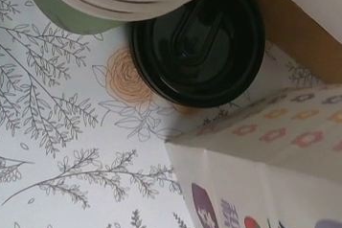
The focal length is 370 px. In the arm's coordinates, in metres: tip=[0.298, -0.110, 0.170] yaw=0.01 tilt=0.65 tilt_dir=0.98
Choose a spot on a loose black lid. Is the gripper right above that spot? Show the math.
Loose black lid: pixel (199, 53)
Going straight down, the gripper lands at: (71, 161)
Offset right in the picture ~ 0.083 m
Offset up in the picture ~ 0.069 m
Picture right, in the arm's axes = (cos(yaw), sin(yaw)) = (cos(0.01), sin(0.01)) = (1.000, 0.010)
Picture up, in the arm's axes = (-sin(yaw), cos(yaw)) = (-0.010, 1.000)
Move = offset right * picture right + offset up * picture up = 0.083 * (1.000, 0.010) + 0.069 * (-0.010, 1.000) = (0.082, 0.070) m
Target = tip + move = (0.298, -0.110) + (0.082, 0.070) = (0.380, -0.040) m
Length of the move = sqrt(0.082**2 + 0.070**2) = 0.108 m
Lined up (within 0.02 m)? 0.108 >= 0.02, so no
